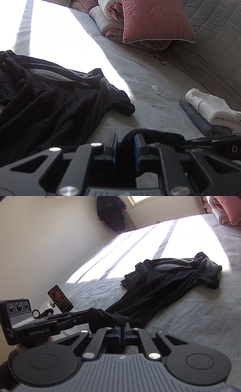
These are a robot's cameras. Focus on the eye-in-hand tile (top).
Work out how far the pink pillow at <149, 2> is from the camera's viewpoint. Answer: 37.4 inches
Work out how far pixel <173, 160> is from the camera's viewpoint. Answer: 3.3 inches
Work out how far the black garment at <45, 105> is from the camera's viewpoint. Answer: 13.1 inches
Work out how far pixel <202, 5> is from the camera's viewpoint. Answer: 47.5 inches
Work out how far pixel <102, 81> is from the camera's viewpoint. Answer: 20.9 inches
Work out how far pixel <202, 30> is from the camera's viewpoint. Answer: 45.2 inches
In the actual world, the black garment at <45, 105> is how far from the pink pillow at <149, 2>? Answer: 34.2 inches
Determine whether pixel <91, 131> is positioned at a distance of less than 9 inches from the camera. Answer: No
